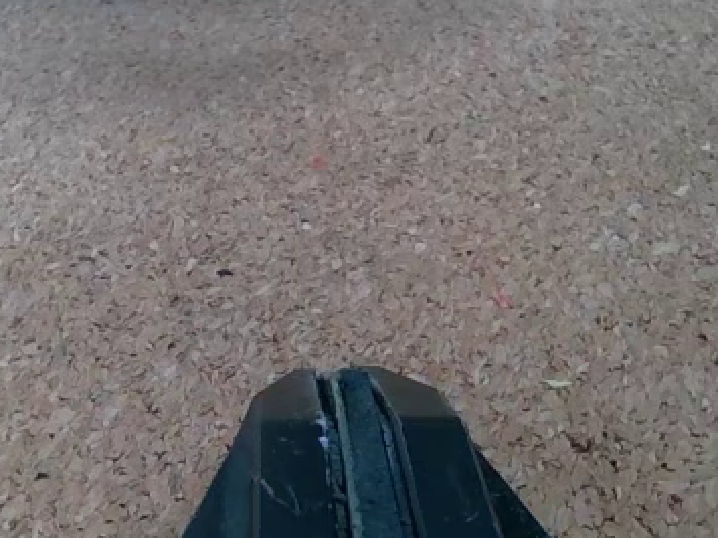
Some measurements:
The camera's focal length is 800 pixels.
Question: How far from the surface at <53, 233> is the surface at <79, 94> (centimetres)? Round it. Number only.
Answer: 4

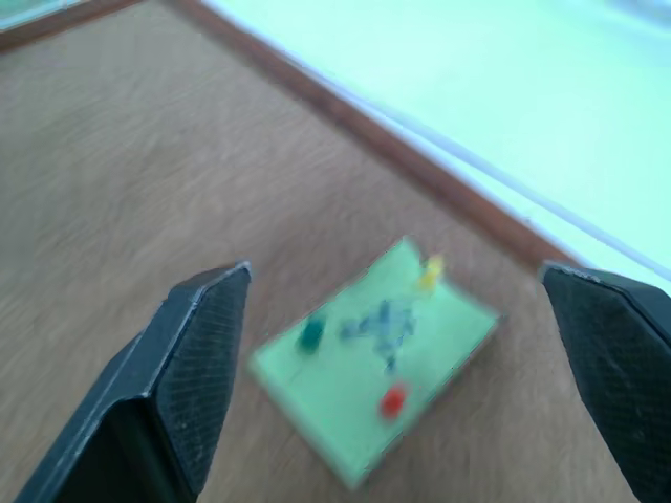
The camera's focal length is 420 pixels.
Question: How far from the surface at <281, 451> is the surface at <259, 106> (centimetres)? Round it. Number only.
Answer: 17

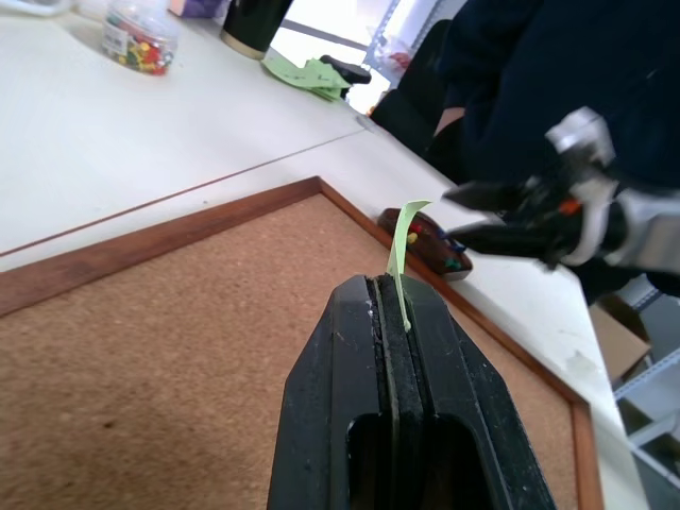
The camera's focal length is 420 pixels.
Question: How far from the surface at <126, 421> is the surface at <277, 94> (centimetres)? Round it. Number only.
Answer: 48

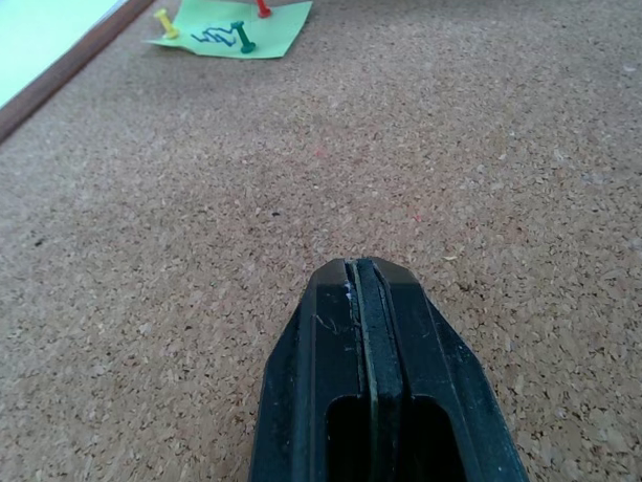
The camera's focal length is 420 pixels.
Question: How far from the surface at <583, 155> is the surface at <526, 241> (centimetres)? Round it. Number only.
Answer: 4

